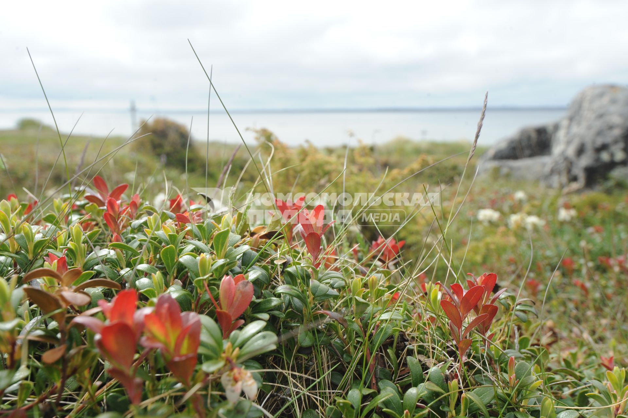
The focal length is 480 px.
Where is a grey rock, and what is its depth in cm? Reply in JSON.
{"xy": [524, 143], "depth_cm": 276.1}
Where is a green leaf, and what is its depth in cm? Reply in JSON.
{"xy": [211, 334], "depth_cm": 19.9}
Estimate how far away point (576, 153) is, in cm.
170.9
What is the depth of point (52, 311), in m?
0.205
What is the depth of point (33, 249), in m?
0.277
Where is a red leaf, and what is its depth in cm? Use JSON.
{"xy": [118, 344], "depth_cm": 18.0}
